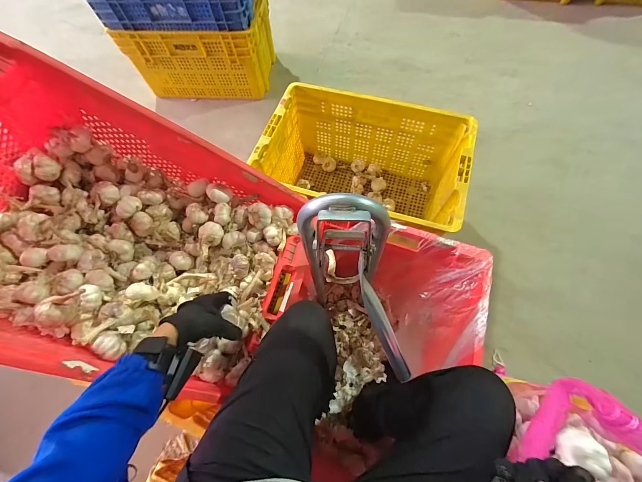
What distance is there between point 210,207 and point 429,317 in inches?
21.35

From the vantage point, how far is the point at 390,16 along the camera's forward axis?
46.35 inches

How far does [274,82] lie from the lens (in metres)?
1.21

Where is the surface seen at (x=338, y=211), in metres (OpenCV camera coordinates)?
(0.022, -0.036, 0.353)

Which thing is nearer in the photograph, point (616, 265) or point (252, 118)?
point (616, 265)

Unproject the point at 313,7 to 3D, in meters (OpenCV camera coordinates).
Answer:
(-0.032, -1.023, 1.252)

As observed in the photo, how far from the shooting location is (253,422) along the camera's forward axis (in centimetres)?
40.5

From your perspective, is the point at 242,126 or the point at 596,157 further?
the point at 242,126

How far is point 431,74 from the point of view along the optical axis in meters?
1.10

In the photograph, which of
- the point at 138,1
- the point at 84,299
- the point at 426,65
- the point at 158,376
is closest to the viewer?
the point at 158,376

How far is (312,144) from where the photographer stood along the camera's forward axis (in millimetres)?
1020

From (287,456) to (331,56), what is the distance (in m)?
1.32

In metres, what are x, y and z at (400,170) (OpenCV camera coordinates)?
(0.277, -0.247, 0.997)

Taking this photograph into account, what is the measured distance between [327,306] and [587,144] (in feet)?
3.15

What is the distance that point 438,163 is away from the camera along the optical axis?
2.985 feet

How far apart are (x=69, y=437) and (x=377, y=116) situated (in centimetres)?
89.4

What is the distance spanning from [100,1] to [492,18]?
133.5cm

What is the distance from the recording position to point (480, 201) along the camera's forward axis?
1016mm

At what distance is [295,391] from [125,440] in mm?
211

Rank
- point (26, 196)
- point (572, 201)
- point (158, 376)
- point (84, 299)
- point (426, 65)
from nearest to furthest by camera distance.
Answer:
point (158, 376) < point (84, 299) < point (26, 196) < point (572, 201) < point (426, 65)

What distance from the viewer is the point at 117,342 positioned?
45.3 cm

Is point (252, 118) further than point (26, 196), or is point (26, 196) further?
point (252, 118)

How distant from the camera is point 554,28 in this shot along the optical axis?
3.527ft
